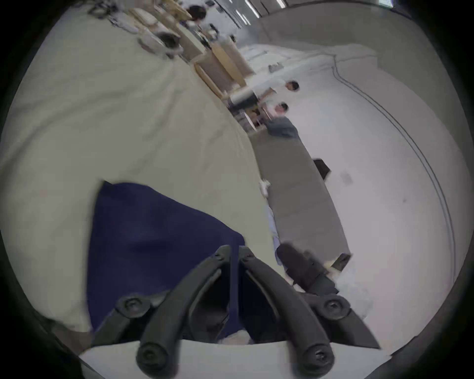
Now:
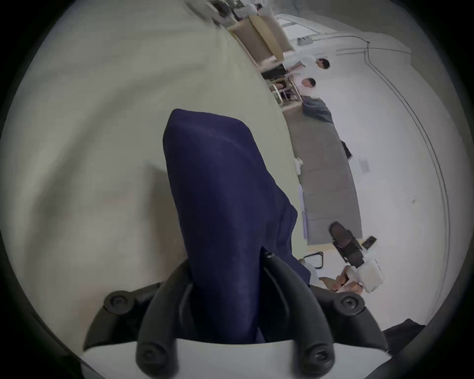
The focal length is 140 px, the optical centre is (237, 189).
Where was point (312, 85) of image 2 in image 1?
[285, 110]
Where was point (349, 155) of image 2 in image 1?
[328, 171]
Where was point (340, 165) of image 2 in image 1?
[312, 179]
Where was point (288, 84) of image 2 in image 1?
[261, 112]
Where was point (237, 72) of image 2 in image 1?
[164, 94]
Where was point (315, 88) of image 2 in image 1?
[288, 112]
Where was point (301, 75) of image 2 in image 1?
[273, 101]
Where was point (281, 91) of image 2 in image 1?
[254, 119]
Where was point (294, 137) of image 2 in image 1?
[261, 159]
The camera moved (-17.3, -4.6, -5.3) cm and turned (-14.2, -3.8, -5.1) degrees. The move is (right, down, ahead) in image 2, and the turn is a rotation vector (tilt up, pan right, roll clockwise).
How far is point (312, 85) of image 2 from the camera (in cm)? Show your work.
In image 1: (285, 110)
Lens distortion: too large to triangulate
Estimated depth ≈ 210.1 cm
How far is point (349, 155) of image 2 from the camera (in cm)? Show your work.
In image 1: (328, 171)
Lens distortion: too large to triangulate
Estimated depth ≈ 151.9 cm
